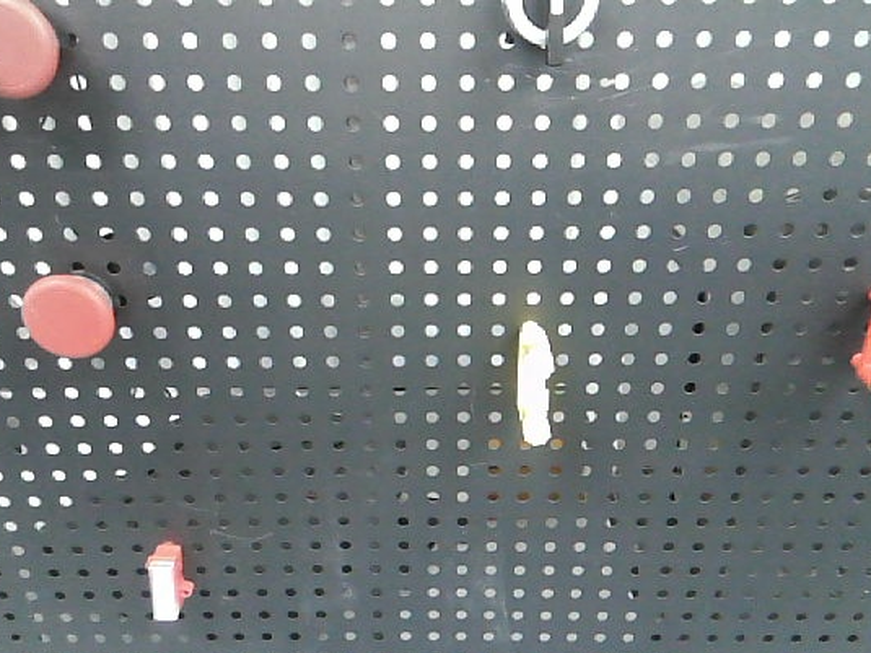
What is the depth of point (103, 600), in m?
0.450
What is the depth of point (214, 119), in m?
0.336
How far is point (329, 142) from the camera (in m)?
0.339
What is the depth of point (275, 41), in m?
0.322
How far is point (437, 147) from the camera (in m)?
0.341
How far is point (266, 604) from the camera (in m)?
0.451
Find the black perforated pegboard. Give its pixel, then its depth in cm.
(323, 236), 35.7 cm
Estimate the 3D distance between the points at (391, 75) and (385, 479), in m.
0.196
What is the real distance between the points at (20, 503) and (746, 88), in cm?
40.2
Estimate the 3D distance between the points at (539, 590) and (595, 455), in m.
0.089
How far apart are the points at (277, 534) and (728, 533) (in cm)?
24.2
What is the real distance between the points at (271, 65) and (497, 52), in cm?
9.2
